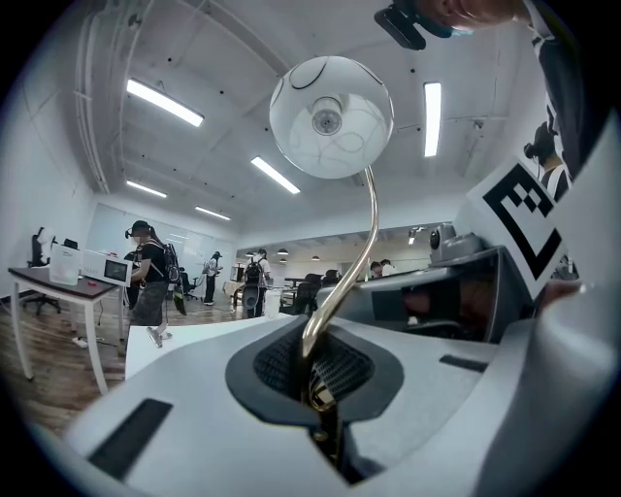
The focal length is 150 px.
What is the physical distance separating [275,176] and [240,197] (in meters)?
2.870

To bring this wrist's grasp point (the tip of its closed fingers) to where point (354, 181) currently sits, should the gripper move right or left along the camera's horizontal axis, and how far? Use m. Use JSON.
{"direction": "right", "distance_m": 1.093}

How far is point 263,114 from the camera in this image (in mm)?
1922

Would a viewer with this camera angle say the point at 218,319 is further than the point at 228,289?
No

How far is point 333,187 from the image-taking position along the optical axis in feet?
12.845

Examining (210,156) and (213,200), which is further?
(213,200)

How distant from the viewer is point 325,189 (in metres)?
4.041

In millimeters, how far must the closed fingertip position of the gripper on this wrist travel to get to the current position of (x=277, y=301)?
757

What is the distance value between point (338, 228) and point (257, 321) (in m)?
3.182

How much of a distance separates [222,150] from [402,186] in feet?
13.717

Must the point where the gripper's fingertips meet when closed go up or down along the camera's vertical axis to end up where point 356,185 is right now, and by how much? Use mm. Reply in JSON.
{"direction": "up", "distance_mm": 1616}

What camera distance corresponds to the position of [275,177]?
2483 millimetres

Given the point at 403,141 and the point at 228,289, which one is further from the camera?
the point at 228,289

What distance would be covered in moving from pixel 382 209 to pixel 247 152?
330.5 centimetres

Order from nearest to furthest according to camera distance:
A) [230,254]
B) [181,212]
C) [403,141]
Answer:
[403,141]
[181,212]
[230,254]

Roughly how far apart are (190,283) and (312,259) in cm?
445.3

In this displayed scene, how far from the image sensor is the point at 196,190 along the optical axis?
3.893 m

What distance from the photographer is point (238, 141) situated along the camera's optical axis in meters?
2.472

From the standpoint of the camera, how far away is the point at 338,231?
142.00 inches

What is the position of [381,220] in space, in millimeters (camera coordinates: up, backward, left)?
(578, -3052, -1614)

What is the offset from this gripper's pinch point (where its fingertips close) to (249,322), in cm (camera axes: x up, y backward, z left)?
(-35.3, -58.6, 32.6)

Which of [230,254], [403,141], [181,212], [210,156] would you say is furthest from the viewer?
[230,254]

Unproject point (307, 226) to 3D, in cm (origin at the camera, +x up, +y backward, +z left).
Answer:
(57.5, -416.1, 7.3)

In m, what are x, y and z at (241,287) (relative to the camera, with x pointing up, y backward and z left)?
(-1.252, -4.110, 2.075)

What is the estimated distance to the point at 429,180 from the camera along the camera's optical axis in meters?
2.563

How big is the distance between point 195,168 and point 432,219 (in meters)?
5.872

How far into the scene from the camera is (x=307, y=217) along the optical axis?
4217 millimetres
